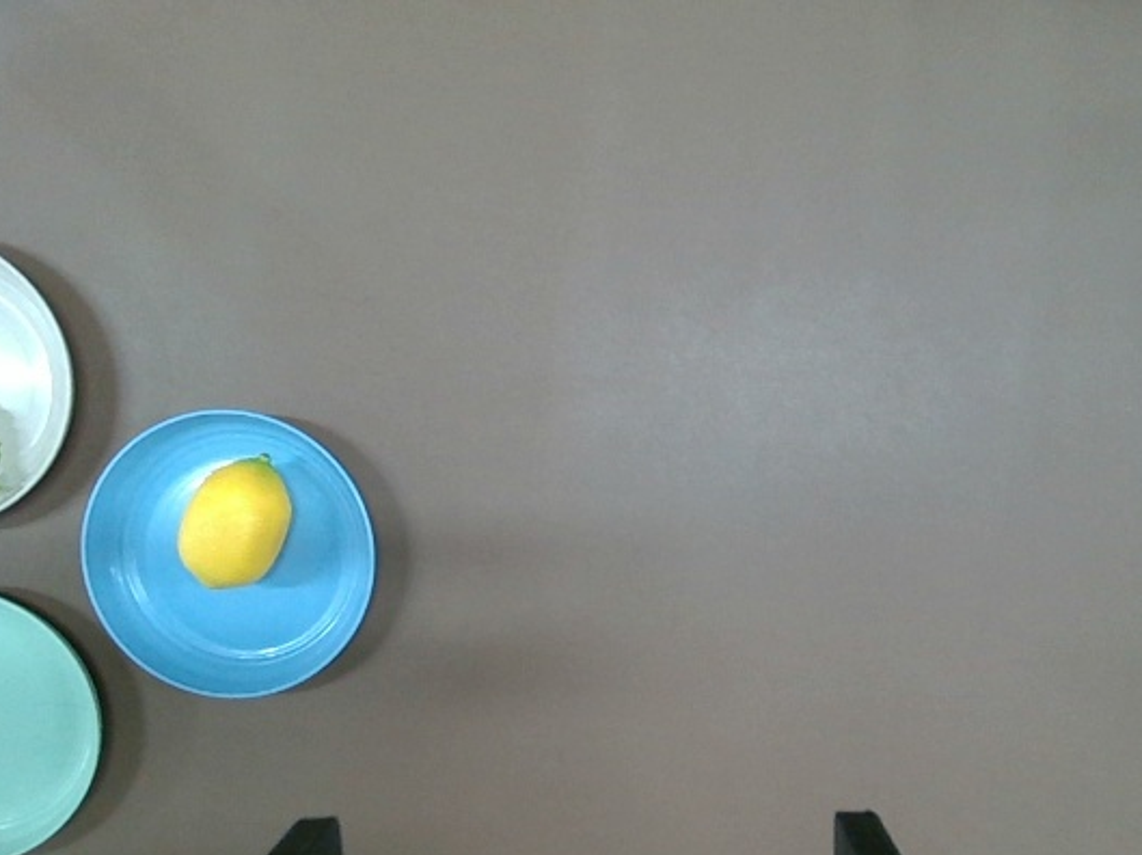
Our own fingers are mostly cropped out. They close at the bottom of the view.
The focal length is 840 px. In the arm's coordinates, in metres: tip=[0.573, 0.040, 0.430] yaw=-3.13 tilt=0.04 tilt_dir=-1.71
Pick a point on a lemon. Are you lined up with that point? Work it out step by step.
Lemon: pixel (236, 519)
Going straight down, the gripper lands at: (622, 556)
Gap right in the image ≈ -0.244 m
Gap up in the image ≈ 0.035 m
Image right, in the arm's axes = (cos(yaw), sin(yaw)) = (cos(-3.13), sin(-3.13)) = (-1.000, -0.012)
Image up, in the arm's axes = (-sin(yaw), cos(yaw)) = (0.012, -1.000)
Move = gap right × image right + gap up × image up = -0.244 × (-1.000, -0.012) + 0.035 × (0.012, -1.000) = (0.244, -0.032) m
Goal = tip + move = (0.573, 0.040) + (0.244, -0.032) = (0.817, 0.008) m
Length of the move = √(0.244² + (-0.032)²) = 0.246 m
Lined up (within 0.02 m)? 0.246 ≥ 0.02, so no
